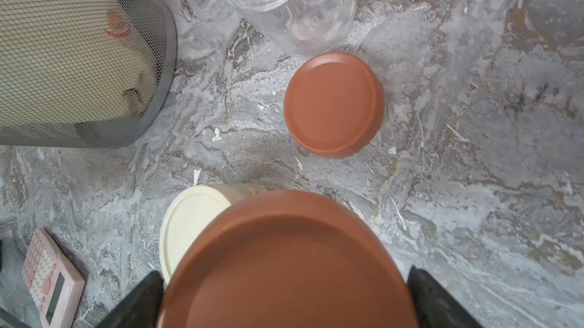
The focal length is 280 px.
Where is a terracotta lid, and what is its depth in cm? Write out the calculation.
Position in the image: (335, 92)
Edges: (297, 141), (370, 69)
Span in pixels = √((370 - 297)² + (141 - 69)²) = 103 px
Physical span ≈ 8.1 cm
Distance from the camera = focal length · physical span / span in pixels = 280 · 8.1 / 103 = 22.0 cm
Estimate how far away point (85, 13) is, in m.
0.280
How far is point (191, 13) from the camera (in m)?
0.356
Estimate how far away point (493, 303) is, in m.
0.179
